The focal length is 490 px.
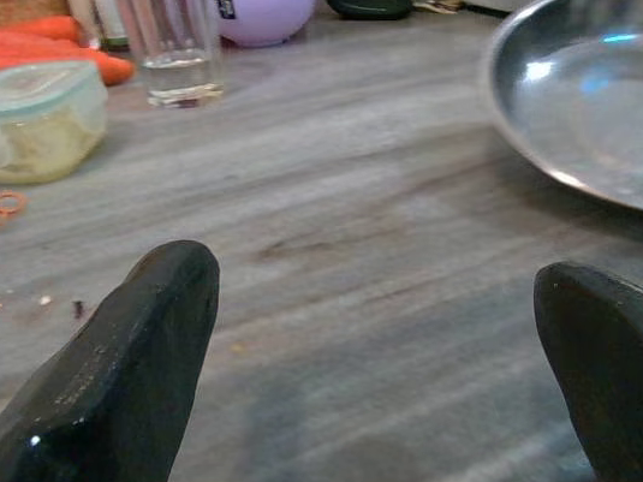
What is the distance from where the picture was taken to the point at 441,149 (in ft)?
0.81

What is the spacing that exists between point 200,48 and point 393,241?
0.24 meters

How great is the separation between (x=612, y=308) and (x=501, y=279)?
8.8cm

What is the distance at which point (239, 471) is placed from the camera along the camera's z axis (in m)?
0.11

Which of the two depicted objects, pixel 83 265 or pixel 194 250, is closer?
pixel 194 250

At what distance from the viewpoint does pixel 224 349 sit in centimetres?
14.7

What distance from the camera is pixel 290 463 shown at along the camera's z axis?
0.12 m

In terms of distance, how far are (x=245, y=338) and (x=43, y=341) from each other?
0.213 ft

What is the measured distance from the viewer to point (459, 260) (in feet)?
0.56

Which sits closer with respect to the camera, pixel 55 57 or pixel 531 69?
pixel 531 69

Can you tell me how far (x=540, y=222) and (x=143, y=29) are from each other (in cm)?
29.0

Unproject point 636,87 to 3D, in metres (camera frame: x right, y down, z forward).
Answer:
(0.152, -0.074, 0.229)

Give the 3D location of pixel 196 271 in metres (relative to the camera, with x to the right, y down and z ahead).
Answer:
(-0.022, 0.005, 0.088)

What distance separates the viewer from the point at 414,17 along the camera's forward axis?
546 millimetres

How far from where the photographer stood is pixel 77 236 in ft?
0.68

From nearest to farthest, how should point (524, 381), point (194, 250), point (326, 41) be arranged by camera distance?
point (194, 250) < point (524, 381) < point (326, 41)

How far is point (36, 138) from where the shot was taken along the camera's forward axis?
0.25m

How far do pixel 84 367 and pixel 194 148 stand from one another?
9.05 inches

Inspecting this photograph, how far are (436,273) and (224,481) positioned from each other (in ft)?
0.31

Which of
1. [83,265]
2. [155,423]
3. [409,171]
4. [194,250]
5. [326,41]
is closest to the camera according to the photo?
[155,423]

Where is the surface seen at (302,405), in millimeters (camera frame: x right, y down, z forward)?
(-5, 43, 128)

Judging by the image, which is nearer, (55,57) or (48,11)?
(55,57)

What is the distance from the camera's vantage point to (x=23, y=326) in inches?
6.47
